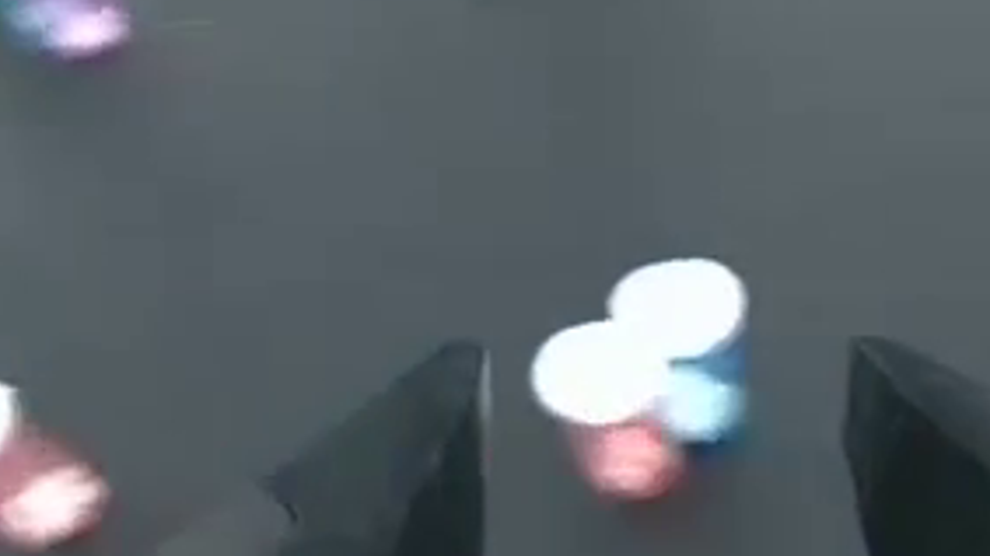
the white cap at column 676, row 298 depth from viewpoint - 0.29 m
the white cap at column 676, row 298 breadth - 0.03 m
